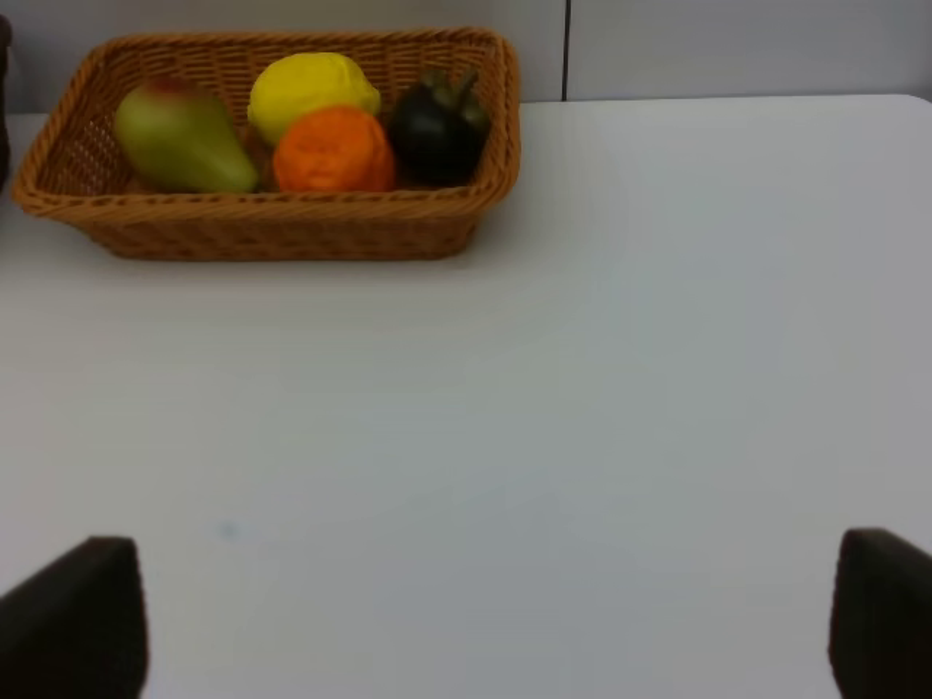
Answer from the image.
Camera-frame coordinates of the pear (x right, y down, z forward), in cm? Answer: (-17.8, -13.8, 54.2)
